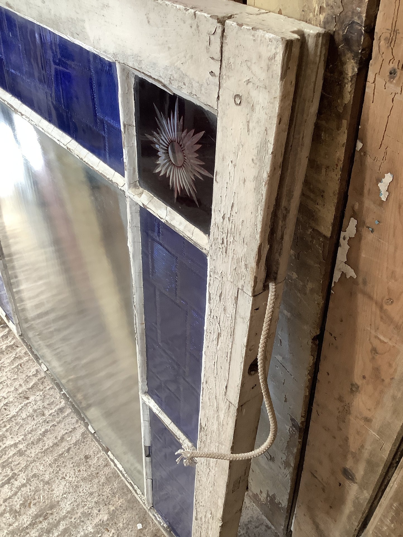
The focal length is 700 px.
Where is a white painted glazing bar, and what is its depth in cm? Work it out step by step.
Location: (168, 422)
Edge pixels: (142, 393), (191, 449)
Size in the image = √((191 − 142)² + (449 − 393)²) = 74 px
Actual size ≈ 9.4 cm
Distance from the camera = focal length × actual size ÷ size in the image = 700 × 9.4 ÷ 74 = 88.9 cm
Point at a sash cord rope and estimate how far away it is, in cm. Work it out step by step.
Location: (265, 391)
Edge pixels: (225, 459), (275, 285)
Size in the image = √((275 − 225)² + (459 − 285)²) = 181 px
Actual size ≈ 17.4 cm
Distance from the camera = focal length × actual size ÷ size in the image = 700 × 17.4 ÷ 181 = 67.3 cm
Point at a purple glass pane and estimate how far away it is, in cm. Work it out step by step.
Location: (173, 320)
Edge pixels: (164, 223), (194, 442)
Size in the image = √((194 − 164)² + (442 − 223)²) = 221 px
Actual size ≈ 24.4 cm
Distance from the camera = focal length × actual size ÷ size in the image = 700 × 24.4 ÷ 221 = 77.3 cm
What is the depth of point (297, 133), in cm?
54.8
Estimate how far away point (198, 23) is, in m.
0.546
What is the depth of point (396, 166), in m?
0.560
